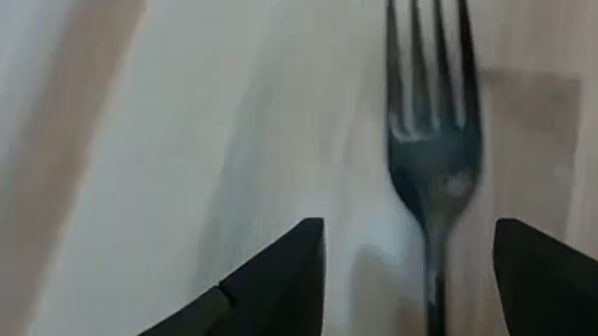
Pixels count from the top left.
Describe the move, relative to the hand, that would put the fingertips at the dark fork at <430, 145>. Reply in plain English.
Along the gripper's own axes, the dark fork at <430, 145> is offset from the fingertips by 0.8 cm to the right, 0.9 cm up and 3.3 cm forward.
